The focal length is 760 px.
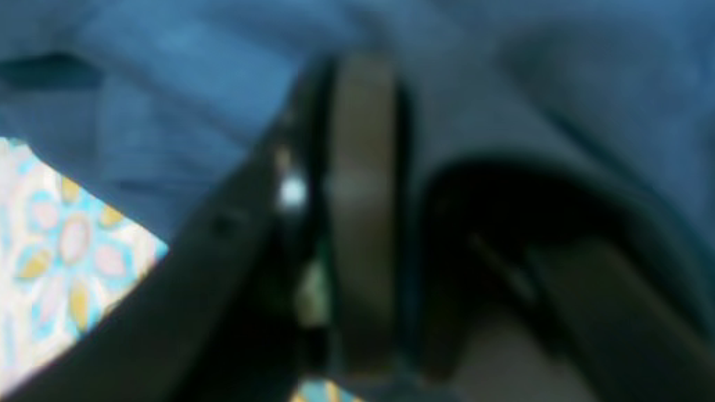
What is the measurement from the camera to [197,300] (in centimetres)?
7.5

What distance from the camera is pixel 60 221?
10.52 inches

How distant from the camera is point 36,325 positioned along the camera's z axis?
264 mm

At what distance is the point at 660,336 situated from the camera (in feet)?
0.224

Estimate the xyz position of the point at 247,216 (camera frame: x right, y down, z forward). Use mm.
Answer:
(-13, 2, 88)

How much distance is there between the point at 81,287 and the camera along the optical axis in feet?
0.834

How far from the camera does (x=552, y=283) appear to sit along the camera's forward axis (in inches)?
2.94

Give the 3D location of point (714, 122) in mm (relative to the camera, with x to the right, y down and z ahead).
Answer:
(64, -14, 133)

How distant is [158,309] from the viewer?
74mm

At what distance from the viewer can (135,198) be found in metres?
0.217

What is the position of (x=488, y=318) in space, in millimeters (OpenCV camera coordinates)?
(15, 13, 88)

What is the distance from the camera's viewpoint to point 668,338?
2.68 inches
